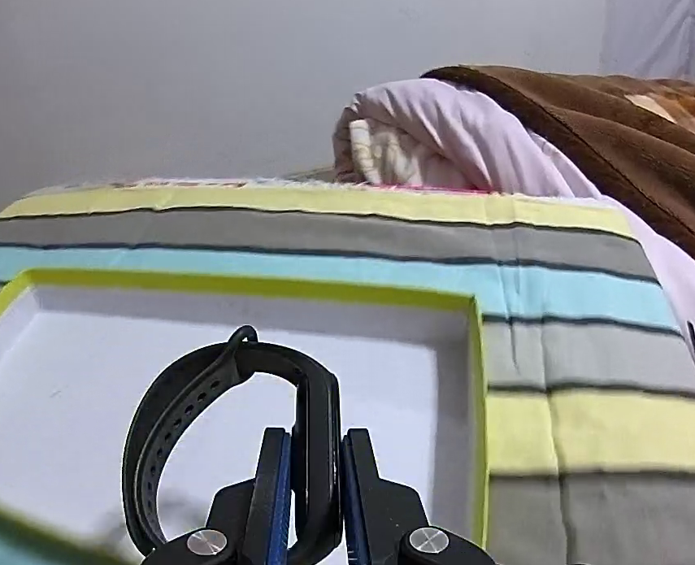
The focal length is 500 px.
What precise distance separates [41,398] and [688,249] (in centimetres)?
55.1

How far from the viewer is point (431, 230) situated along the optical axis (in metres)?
0.348

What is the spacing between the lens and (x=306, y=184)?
40.9cm

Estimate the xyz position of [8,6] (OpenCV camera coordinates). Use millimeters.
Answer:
(-791, -689, 864)

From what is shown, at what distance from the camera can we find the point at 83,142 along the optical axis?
1.145 metres

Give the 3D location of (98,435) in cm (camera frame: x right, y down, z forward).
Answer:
(-12.0, 7.3, 21.2)

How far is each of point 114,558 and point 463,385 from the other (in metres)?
0.175

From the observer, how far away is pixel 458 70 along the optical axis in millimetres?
649

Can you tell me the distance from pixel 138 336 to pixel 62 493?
10.6cm

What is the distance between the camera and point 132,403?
0.750 feet

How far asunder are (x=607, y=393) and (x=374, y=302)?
12.8 centimetres

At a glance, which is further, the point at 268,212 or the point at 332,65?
the point at 332,65

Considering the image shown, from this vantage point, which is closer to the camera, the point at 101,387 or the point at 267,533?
the point at 267,533

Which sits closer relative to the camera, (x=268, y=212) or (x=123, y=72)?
(x=268, y=212)

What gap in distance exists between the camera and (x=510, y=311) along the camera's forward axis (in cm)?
27.7

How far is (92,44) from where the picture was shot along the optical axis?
1010 millimetres

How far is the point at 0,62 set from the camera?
0.934 metres

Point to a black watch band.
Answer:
(226, 423)
